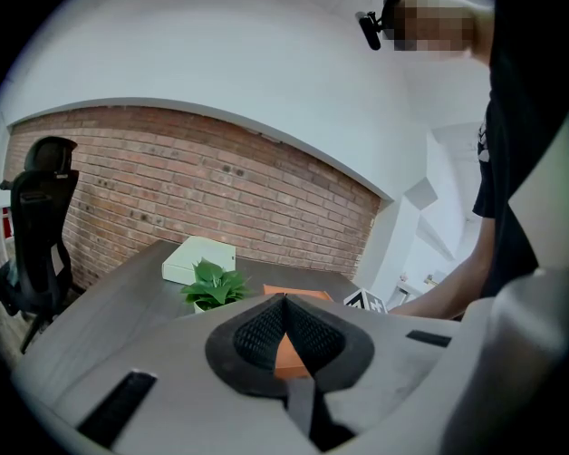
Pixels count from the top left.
Which would the camera see as farther away: the spot at pixel (265,310) or the spot at pixel (402,214)? I'd go with the spot at pixel (402,214).
Taking the spot at pixel (180,316) as the reference, how far behind it is the spot at pixel (287,155) in depth? About 454 millimetres further away.
Can you tell how far the spot at pixel (406,299) is from the camera? It's roughly 1193 millimetres from the lens.
What's the camera's distance to the spot at pixel (216,295)? Somewhere near 213 millimetres.
depth from camera for the spot at pixel (275,133) The depth is 588 millimetres.
Using depth, how far is the spot at pixel (265,310) from the spot at pixel (406,299)? I'd say 2006 millimetres.
